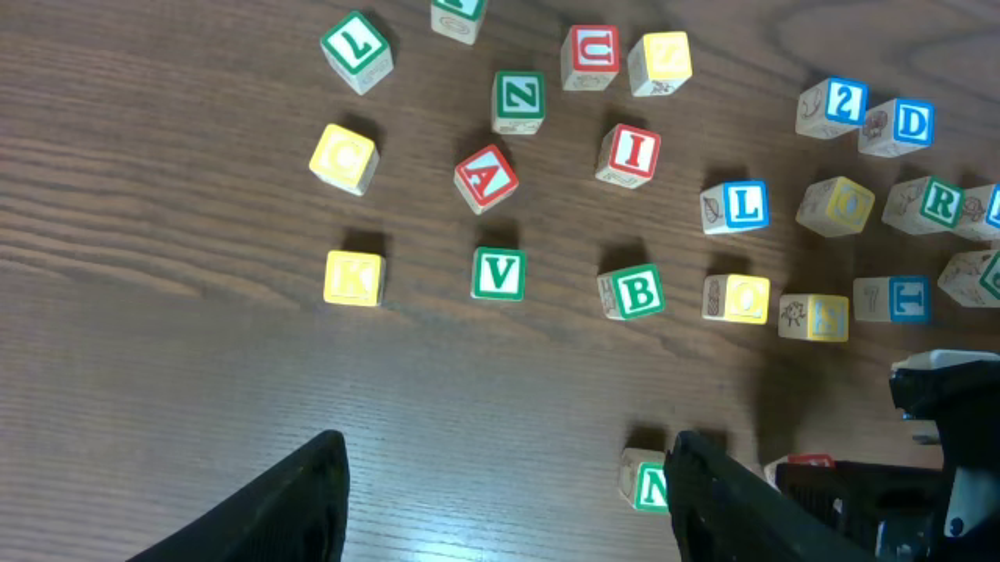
Suppose the green-faced cube near (519, 86) leans over sideways onto the wooden block near (355, 46). Which side of the green-faced cube near (519, 86) should be propped, right or left, camera's view? Left
For an arm entering from the right edge of the camera's view, which of the wooden block near (355, 46) or the green-faced cube near (519, 86) is first in line? The green-faced cube
